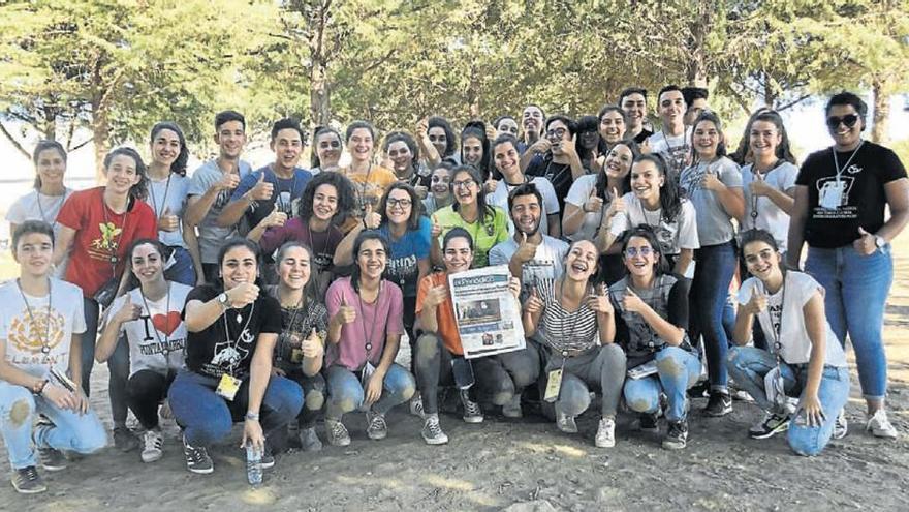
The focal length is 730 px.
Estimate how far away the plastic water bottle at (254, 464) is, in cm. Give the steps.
Edge pixels: (250, 442), (253, 485)
True size ≈ 23.9 cm
Size in pixels = sqrt((253 - 250)^2 + (485 - 442)^2) = 43 px
Distance from the camera = focal length * true size / size in pixels = 730 * 23.9 / 43 = 405.7 cm
